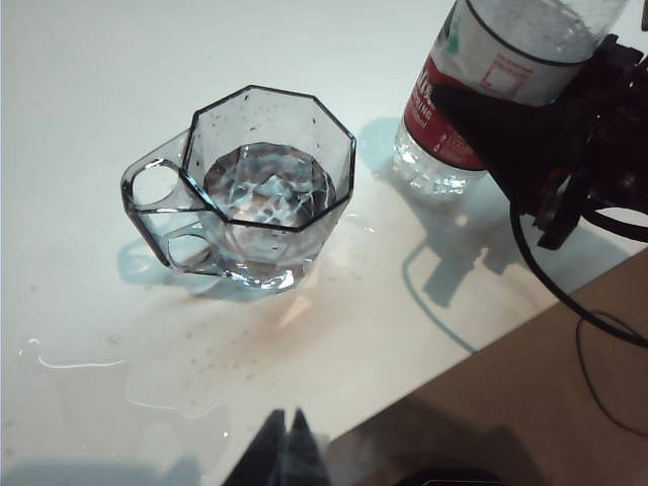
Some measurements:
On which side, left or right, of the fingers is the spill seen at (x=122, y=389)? left
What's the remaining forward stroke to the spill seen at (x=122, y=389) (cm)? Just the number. 11.7
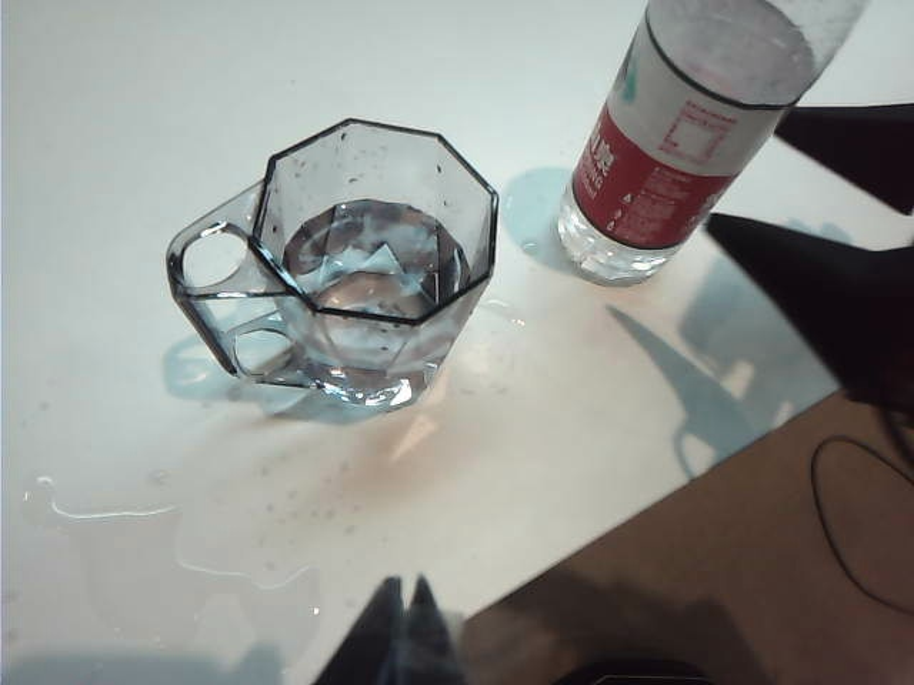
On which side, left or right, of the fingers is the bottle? right
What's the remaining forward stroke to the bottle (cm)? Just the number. 18.9
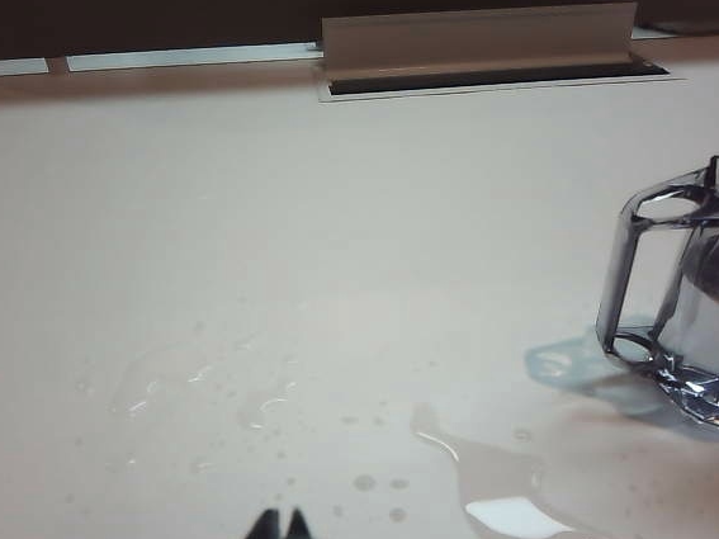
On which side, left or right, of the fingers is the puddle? right
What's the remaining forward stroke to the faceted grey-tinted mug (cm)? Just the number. 15.6
